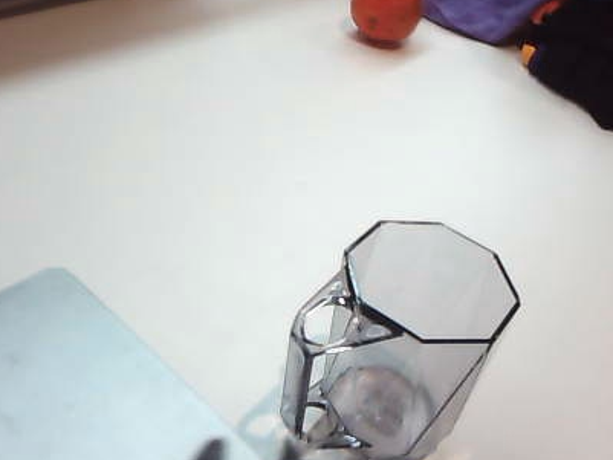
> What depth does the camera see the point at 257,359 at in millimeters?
390
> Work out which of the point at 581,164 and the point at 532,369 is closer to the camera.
point at 532,369
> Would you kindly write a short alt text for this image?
A transparent faceted mug on a white surface, with a round orange object in the background.
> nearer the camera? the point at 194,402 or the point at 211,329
point at 194,402
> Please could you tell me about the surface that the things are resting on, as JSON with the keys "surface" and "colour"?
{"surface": "smooth flat surface, like a tabletop", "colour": "white"}
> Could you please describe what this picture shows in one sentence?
A clear, angular mug with a handle stands on a white surface beside a pale blue flat object, with a round orange item and some purple and black items near the top edge.
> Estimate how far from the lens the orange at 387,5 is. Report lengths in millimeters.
695
